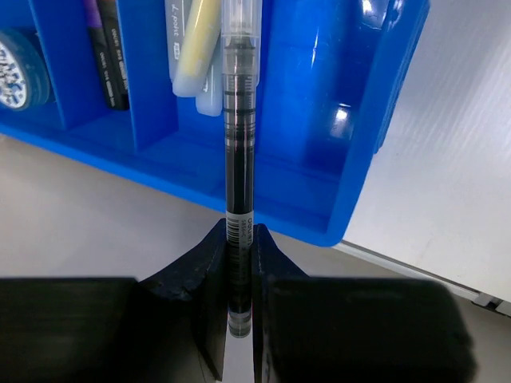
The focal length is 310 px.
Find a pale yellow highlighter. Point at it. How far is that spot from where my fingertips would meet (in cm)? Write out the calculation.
Where the fingertips would meet: pixel (242, 229), depth ≈ 14.9 cm
Pale yellow highlighter: pixel (203, 25), depth ≈ 20.4 cm
Forward = object depth - fingertip depth = 20.4 - 14.9 = 5.5 cm
Right of the fingertips ≈ -2.8 cm
Down from the fingertips ≈ -12.7 cm
Straight-line distance = √(forward² + right² + down²) = √(5.5² + (-2.8)² + (-12.7)²) = 14.1 cm
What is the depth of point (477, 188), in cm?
22.3
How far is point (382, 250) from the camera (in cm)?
28.2
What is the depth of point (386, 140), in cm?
23.2
